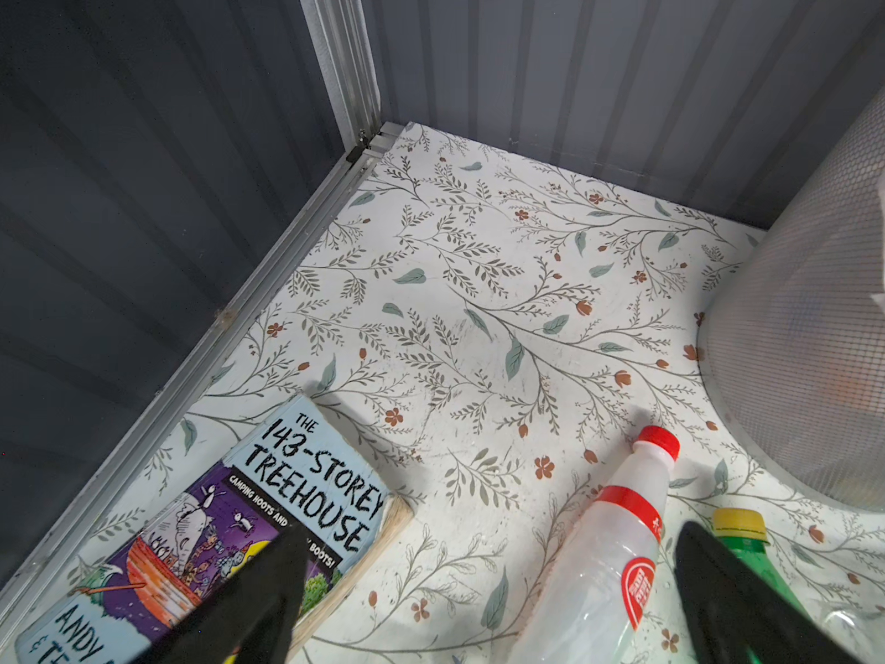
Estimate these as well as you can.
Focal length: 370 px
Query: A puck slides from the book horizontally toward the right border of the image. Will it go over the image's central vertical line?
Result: yes
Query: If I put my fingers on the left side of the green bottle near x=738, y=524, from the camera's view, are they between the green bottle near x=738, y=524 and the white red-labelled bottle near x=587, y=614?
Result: yes
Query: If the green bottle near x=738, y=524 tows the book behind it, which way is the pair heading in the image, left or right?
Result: right
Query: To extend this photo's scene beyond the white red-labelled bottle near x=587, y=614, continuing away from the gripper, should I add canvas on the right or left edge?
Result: right
